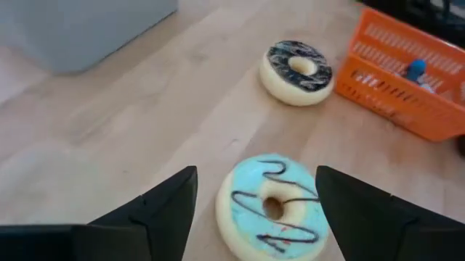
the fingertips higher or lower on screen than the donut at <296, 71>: lower
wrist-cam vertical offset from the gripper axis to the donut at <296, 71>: up 3.2 cm
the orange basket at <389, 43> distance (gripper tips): 29.3 cm
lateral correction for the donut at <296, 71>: right 5.2 cm
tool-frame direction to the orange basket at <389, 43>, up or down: up
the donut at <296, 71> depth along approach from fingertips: 15.1 cm
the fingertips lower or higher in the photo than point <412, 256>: higher
